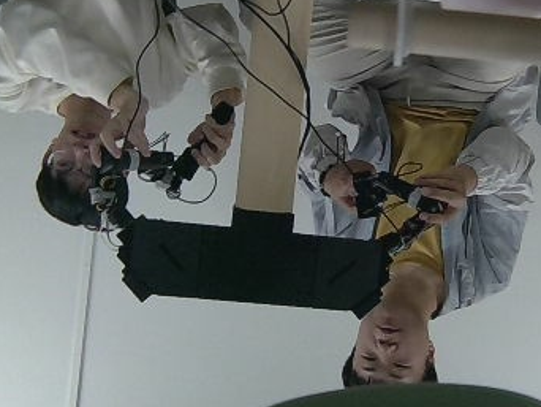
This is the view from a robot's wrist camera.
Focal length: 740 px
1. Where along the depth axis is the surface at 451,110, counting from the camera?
65.4 inches
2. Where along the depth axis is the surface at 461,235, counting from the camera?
67.1 inches
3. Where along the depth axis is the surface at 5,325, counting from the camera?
101.4 inches
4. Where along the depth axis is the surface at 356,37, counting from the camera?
7.9 inches
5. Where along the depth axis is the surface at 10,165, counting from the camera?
100.3 inches
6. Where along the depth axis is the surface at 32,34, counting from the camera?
57.5 inches
